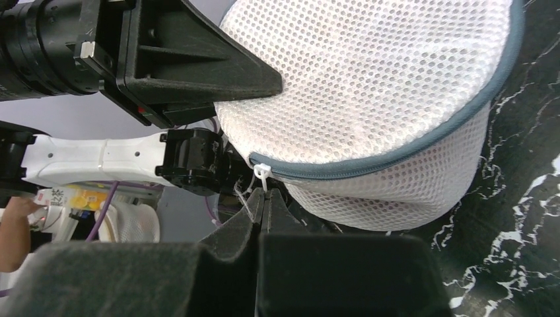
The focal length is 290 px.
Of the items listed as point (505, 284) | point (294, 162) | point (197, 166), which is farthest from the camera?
point (197, 166)

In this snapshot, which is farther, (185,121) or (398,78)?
(185,121)

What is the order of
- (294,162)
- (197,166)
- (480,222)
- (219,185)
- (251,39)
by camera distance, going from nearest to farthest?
1. (294,162)
2. (251,39)
3. (480,222)
4. (197,166)
5. (219,185)

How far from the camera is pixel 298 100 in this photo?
0.155m

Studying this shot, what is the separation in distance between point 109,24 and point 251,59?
0.260 ft

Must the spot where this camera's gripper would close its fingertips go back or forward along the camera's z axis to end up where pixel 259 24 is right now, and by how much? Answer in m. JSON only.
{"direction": "forward", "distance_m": 0.027}

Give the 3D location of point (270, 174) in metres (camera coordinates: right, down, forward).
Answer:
(-0.005, 0.006, 0.141)

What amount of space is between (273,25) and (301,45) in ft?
0.078

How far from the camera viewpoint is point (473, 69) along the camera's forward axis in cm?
11.6

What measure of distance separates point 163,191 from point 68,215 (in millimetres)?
651

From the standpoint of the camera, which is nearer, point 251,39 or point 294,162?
point 294,162

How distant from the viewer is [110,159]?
14.85 inches

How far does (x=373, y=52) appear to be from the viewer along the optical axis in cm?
14.6

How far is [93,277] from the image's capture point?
31 millimetres

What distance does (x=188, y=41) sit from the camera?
0.168 meters

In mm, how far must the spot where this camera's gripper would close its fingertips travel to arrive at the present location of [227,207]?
371

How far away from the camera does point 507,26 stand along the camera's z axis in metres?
0.115

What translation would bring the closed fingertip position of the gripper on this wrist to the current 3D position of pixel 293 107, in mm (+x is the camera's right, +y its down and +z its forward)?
(15, -46, 3)

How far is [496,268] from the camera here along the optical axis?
22.9 cm

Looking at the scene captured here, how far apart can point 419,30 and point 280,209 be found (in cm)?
10.9

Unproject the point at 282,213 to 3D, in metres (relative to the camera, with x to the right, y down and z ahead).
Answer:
(0.001, 0.019, 0.103)

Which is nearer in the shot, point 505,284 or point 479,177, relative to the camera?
point 505,284

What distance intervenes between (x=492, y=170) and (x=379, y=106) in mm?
184

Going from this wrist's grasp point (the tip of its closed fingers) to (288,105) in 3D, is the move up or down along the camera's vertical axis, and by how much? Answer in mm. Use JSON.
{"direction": "up", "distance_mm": 48}

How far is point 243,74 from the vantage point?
0.531 ft

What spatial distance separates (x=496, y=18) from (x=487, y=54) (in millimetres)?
17

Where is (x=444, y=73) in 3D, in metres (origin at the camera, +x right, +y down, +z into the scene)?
(0.071, -0.038, 0.122)
